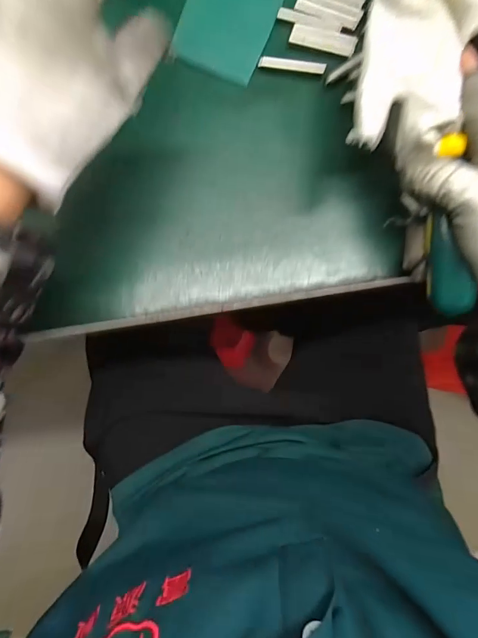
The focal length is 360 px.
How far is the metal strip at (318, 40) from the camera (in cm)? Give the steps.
Endpoints: (291, 32), (354, 48)
Actual size ≈ 4.9 cm
Size in the image = sqrt((354 - 291)^2 + (48 - 32)^2) = 65 px
Distance from the camera = focal length * actual size / size in the image = 360 * 4.9 / 65 = 27.1 cm
